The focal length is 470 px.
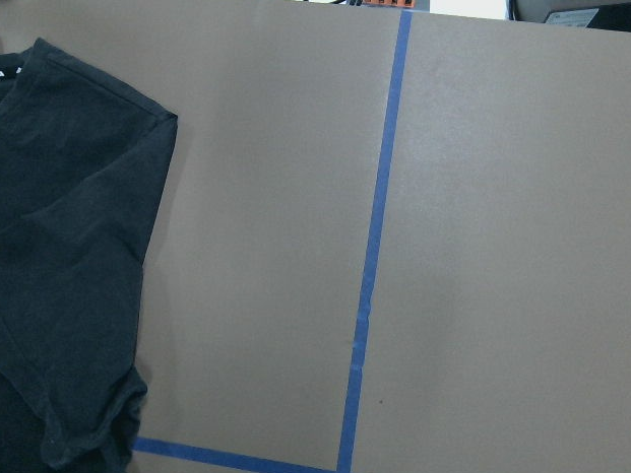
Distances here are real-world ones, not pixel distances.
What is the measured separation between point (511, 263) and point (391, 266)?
0.309 ft

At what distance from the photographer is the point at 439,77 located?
1.358 ft

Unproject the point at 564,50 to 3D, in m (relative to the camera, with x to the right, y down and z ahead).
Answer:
(0.221, -0.166, 0.415)

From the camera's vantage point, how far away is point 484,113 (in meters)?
0.403

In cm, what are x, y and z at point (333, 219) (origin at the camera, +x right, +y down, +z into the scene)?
(1.5, -1.4, 38.6)

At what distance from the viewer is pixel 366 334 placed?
0.361 meters

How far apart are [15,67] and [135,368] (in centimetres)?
30.5

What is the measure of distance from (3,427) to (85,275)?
128 millimetres

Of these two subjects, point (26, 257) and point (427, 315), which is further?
point (26, 257)

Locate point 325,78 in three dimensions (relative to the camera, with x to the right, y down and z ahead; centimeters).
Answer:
(0.9, -14.1, 41.9)

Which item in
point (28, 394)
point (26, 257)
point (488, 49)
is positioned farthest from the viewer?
point (488, 49)

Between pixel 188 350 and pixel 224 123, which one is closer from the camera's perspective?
pixel 188 350

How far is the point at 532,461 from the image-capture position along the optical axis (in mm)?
333

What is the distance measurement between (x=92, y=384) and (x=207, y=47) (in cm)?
30.4

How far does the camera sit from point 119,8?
0.449 m

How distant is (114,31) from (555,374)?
18.96 inches

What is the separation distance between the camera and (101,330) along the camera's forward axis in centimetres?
36.2

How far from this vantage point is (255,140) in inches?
16.04

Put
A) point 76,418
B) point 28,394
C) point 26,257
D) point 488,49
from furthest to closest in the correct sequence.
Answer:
point 488,49, point 26,257, point 28,394, point 76,418

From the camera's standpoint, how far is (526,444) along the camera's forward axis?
336 mm

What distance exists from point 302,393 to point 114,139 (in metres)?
0.269

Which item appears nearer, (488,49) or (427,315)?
(427,315)

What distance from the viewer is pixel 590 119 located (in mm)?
398
